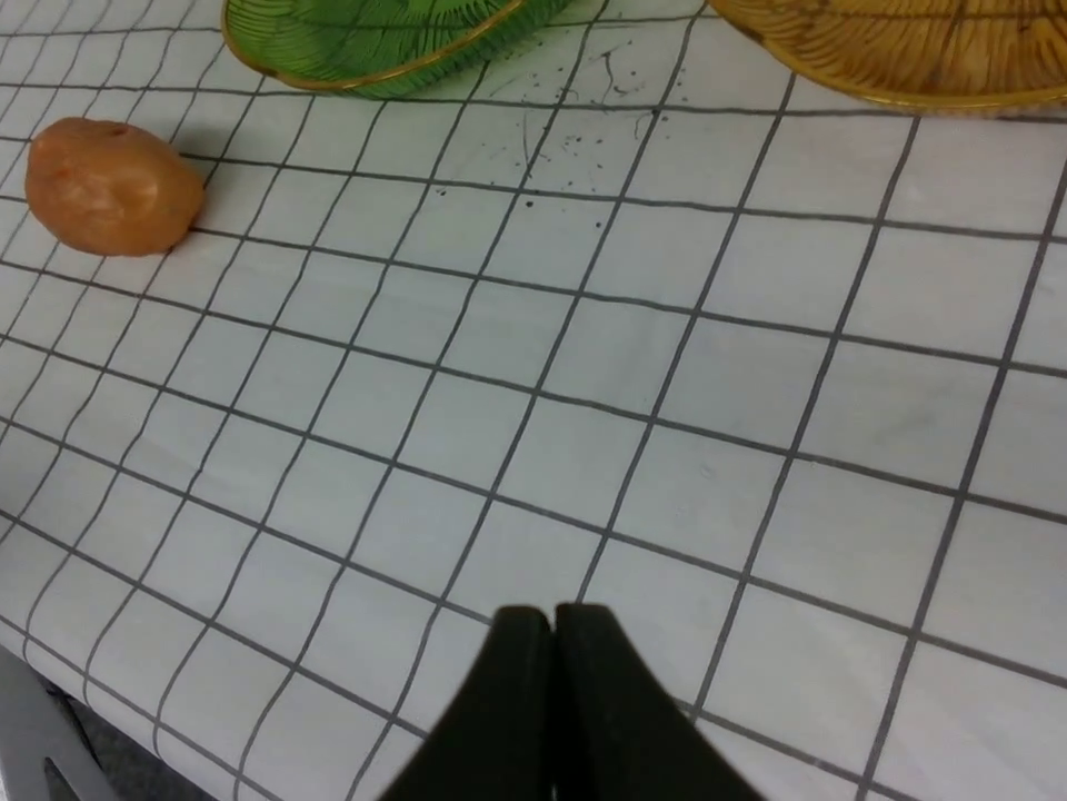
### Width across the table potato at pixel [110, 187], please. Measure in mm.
82 millimetres.

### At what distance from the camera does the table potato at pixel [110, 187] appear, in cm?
45.7 centimetres.

